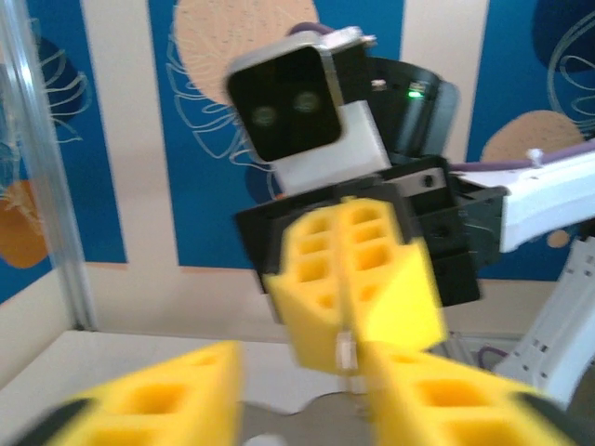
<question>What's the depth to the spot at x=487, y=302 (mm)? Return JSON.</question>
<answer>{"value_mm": 721}</answer>
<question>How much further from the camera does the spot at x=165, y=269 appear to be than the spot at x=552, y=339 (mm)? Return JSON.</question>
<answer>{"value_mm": 380}</answer>
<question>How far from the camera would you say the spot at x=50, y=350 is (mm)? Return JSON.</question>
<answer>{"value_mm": 701}</answer>
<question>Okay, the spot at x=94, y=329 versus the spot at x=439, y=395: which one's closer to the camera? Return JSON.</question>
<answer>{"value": "spot at x=439, y=395"}</answer>
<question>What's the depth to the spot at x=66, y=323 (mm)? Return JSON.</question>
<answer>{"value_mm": 784}</answer>
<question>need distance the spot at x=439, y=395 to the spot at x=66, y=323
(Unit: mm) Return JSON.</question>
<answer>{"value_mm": 907}</answer>
